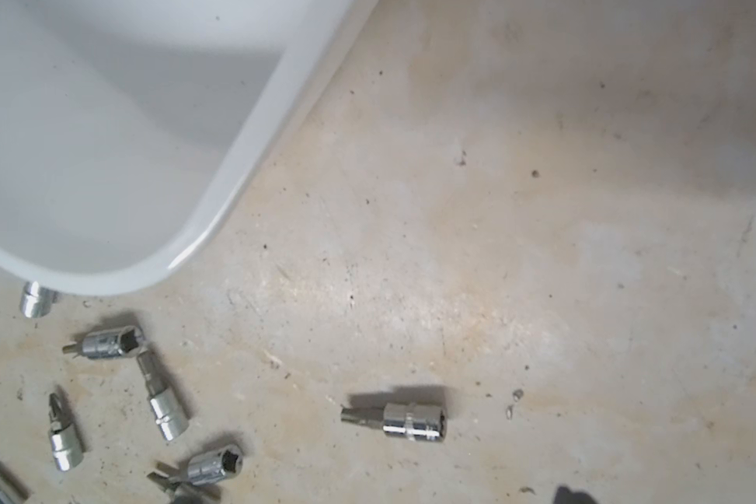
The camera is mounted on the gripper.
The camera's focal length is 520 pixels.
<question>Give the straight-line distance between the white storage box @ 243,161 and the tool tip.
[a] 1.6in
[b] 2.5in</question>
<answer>[b]</answer>
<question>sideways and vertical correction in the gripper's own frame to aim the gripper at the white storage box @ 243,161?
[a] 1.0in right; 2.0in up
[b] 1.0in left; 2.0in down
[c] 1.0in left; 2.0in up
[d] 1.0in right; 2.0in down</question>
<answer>[c]</answer>
